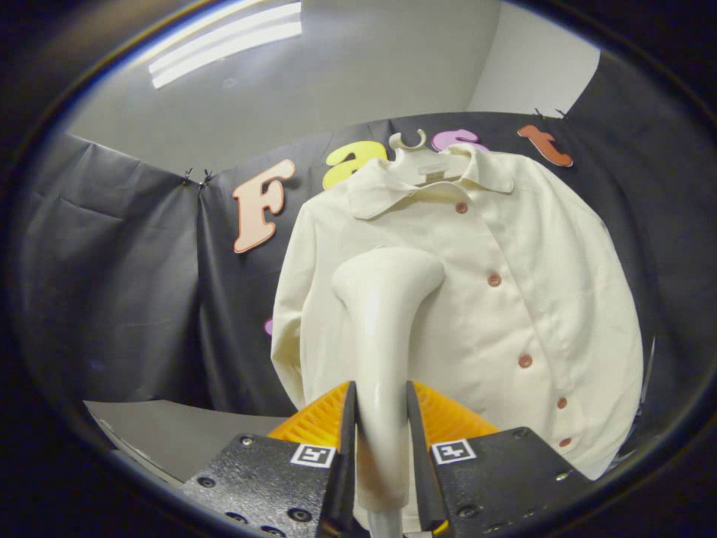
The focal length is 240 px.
Checking the white garment steamer at x=382, y=314 against the cream button-up shirt at x=520, y=299, the farther from the camera turns out to be the cream button-up shirt.
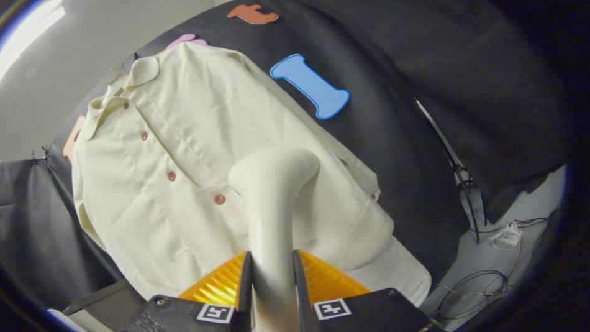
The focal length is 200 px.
Checking the garment steamer at x=272, y=207 against the shirt at x=182, y=158, the farther from the camera turns out to be the shirt.
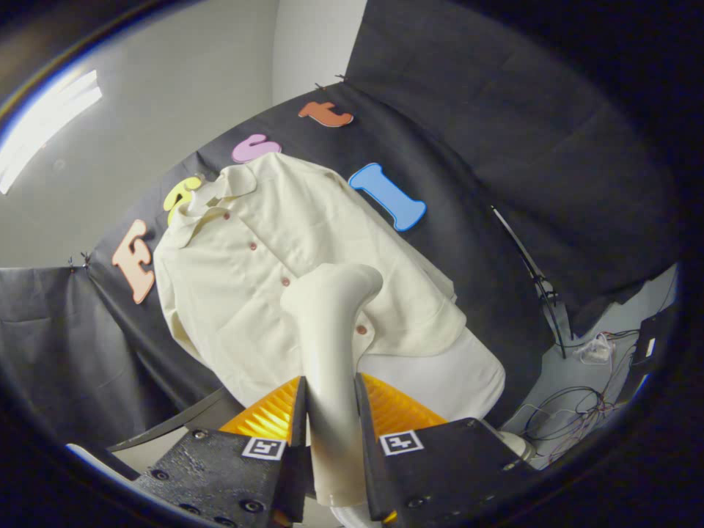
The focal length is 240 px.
Checking the garment steamer at x=331, y=330 against the cream shirt at x=239, y=256, the farther from the camera turns out to be the cream shirt.
